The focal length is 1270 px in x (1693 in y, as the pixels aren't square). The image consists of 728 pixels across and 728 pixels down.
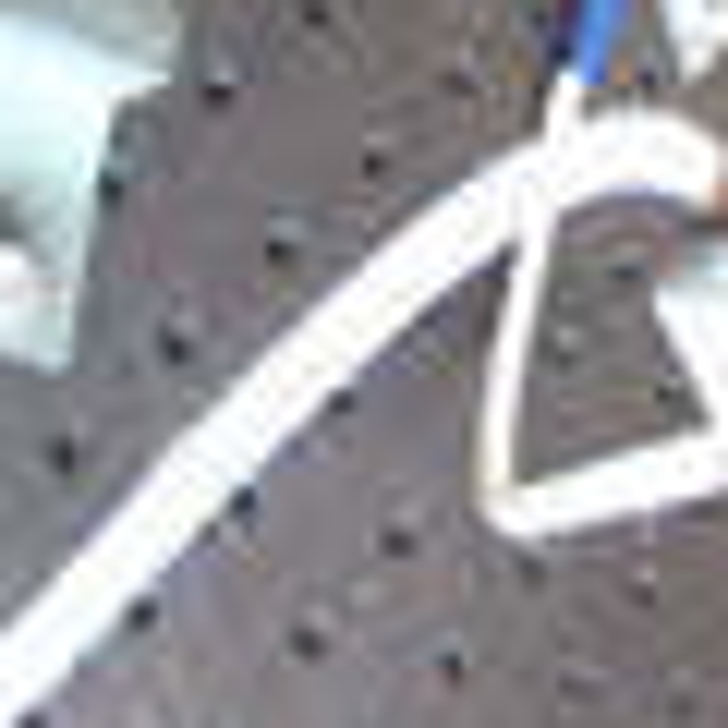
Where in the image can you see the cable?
(200, 467)

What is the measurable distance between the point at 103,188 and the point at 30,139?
20mm

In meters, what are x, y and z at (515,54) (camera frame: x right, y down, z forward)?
(0.031, -0.048, 0.259)

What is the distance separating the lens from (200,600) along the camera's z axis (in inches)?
8.69

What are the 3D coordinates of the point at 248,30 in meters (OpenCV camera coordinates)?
(-0.021, -0.045, 0.225)

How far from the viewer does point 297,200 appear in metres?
0.231

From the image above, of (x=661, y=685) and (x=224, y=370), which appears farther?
(x=661, y=685)

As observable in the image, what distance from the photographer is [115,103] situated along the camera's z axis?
0.206m

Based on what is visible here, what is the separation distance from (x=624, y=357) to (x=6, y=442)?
0.138 m

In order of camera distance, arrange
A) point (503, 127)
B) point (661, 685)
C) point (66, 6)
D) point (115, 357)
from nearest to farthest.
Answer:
point (66, 6) → point (115, 357) → point (503, 127) → point (661, 685)

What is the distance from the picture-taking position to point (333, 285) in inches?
9.28

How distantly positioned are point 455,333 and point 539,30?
0.053 m

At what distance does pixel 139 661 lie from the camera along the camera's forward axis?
21.4 cm

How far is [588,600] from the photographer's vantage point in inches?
10.67

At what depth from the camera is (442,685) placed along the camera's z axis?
249mm

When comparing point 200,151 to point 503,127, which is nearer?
point 200,151

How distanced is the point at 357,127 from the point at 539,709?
0.326 feet

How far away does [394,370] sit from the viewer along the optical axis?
9.57 inches
